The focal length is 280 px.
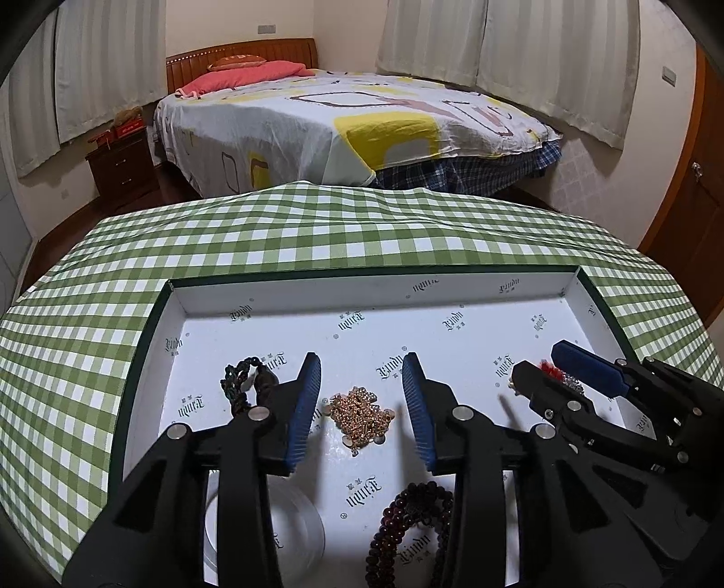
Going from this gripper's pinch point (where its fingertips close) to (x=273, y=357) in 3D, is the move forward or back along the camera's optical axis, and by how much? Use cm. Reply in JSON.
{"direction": "forward", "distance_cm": 3.1}

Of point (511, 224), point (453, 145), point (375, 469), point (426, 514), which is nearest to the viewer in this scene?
point (426, 514)

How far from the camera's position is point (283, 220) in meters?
0.266

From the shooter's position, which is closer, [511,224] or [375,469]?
[375,469]

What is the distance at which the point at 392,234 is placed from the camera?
23.6 cm

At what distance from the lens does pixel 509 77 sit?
100.6 cm

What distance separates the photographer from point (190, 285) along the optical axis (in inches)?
6.33

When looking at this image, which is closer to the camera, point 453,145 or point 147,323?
point 147,323

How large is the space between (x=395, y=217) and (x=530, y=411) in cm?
23.4

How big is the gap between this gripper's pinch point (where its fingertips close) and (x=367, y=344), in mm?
42

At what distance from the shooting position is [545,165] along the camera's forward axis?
38.97 inches

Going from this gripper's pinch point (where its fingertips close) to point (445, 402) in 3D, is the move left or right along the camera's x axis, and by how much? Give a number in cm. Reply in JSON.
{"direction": "right", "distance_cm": 2.8}

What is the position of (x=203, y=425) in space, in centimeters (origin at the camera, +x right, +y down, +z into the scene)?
(-9.0, 7.6, 12.6)

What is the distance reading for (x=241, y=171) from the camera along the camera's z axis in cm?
55.2

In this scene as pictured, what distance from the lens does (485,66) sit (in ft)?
3.536

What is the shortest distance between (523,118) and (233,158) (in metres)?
1.198

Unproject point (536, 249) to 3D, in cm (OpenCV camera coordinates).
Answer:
(18.1, -4.4, 24.7)

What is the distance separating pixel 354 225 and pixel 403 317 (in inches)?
4.18

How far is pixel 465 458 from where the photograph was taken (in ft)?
0.197

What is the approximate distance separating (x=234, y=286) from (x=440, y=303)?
0.142m

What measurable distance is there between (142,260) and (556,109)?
1.639 meters

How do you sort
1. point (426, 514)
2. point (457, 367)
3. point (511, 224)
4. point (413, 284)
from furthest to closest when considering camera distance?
point (511, 224) → point (413, 284) → point (457, 367) → point (426, 514)

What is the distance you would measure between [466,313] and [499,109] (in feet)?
3.851

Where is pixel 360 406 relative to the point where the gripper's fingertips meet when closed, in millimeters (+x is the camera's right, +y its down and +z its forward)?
(-1, 25, 7)

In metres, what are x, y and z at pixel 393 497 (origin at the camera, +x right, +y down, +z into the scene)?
(0.016, 0.101, 0.110)

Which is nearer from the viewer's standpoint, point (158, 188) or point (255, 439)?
point (255, 439)

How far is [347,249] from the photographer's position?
0.229 metres
